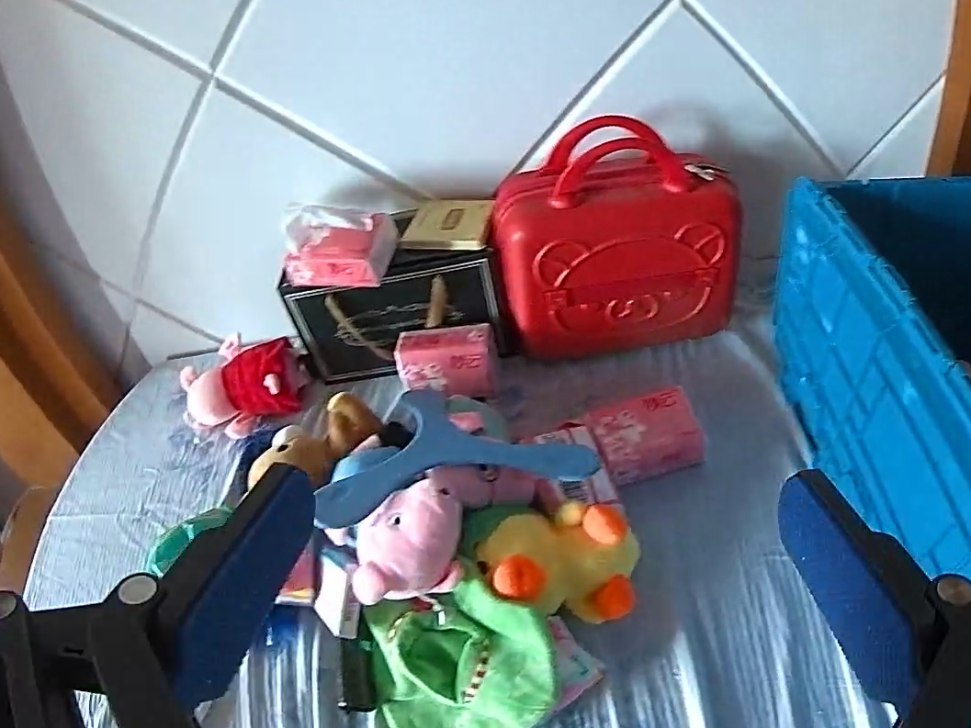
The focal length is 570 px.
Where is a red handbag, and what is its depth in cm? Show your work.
Pixel: (616, 252)
Edge pixels: (499, 252), (741, 210)
Apparent size = sqrt((741 - 499)^2 + (252 - 210)^2) = 246 px
Physical size ≈ 29.0 cm
Distance = focal length * physical size / apparent size = 570 * 29.0 / 246 = 67.2 cm
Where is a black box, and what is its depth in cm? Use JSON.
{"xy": [346, 327], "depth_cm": 70.4}
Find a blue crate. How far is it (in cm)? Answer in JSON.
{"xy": [897, 277], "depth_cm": 36.7}
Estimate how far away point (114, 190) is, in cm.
65.5
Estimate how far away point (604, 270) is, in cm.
65.7
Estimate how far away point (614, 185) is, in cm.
63.9
